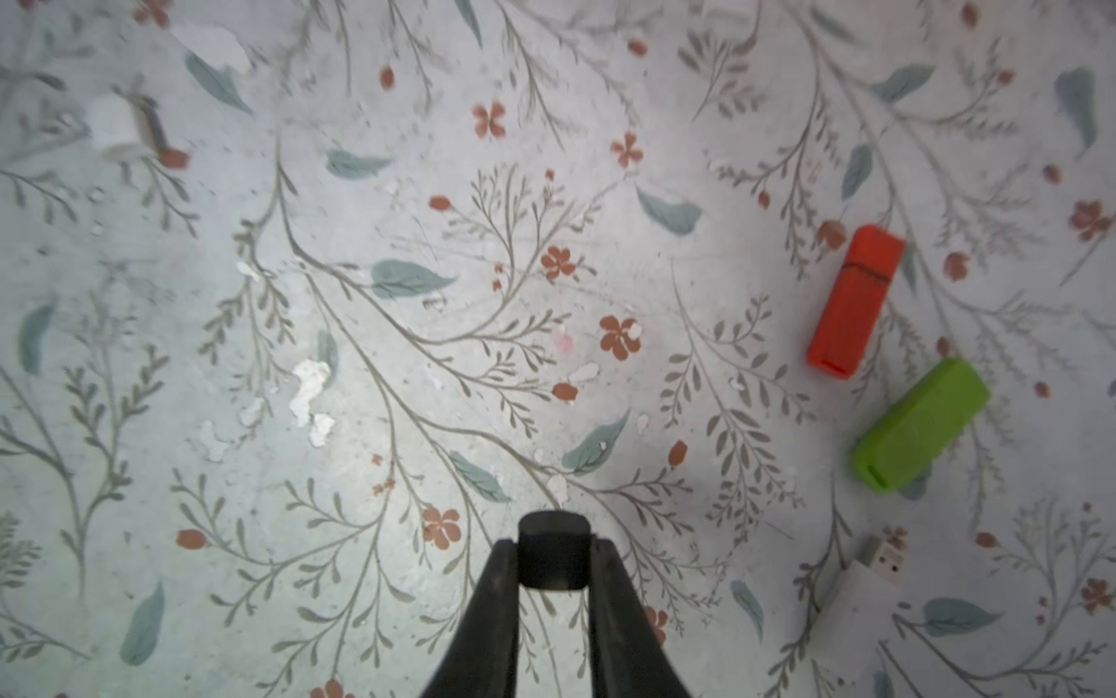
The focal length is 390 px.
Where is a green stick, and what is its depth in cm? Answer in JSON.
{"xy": [920, 427], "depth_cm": 14.8}
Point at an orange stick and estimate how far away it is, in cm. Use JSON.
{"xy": [854, 303], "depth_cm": 14.9}
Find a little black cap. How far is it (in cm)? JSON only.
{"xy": [553, 570], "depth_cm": 9.0}
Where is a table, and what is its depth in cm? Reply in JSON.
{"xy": [361, 338], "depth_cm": 14.9}
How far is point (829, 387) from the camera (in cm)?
15.6
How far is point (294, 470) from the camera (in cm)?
14.7
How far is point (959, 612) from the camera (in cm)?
15.6
